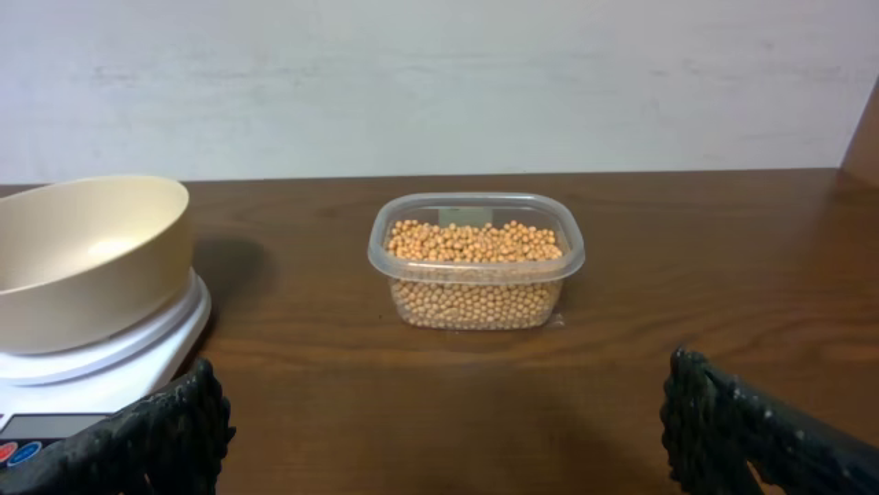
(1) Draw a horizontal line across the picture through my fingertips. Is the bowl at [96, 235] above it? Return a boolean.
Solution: True.
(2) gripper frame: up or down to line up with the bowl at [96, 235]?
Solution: Down.
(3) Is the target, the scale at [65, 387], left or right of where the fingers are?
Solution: Left.
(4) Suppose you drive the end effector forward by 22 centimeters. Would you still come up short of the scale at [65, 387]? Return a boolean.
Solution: False
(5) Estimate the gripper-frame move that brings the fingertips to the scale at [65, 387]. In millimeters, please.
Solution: 239 millimeters to the left, 129 millimeters down, 147 millimeters forward.
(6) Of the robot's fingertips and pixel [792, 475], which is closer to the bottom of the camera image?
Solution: Pixel [792, 475].
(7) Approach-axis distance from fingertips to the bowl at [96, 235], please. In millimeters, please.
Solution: 271 millimeters.
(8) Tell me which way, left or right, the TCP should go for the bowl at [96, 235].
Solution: Left.
